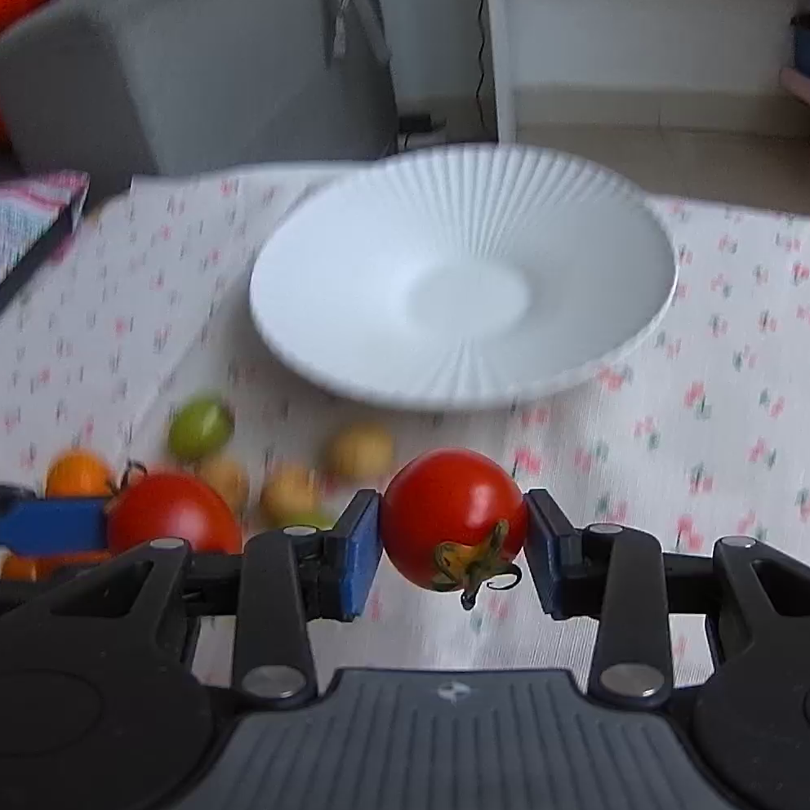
Give me the width of the red tomato near (454,521), please. Give it in cm. A rough figure will do. Spell it out.
Three centimetres
Give me the range from the camera to the red tomato near (454,521). Give it in cm. A rough figure will do. Spell it out.
Thirteen centimetres
Based on this photo, what's the distance between the red tomato near (454,521) and the white ribbed plate near (477,274)? Give it in cm. A rough figure will do. Spell it out.
Twenty-two centimetres
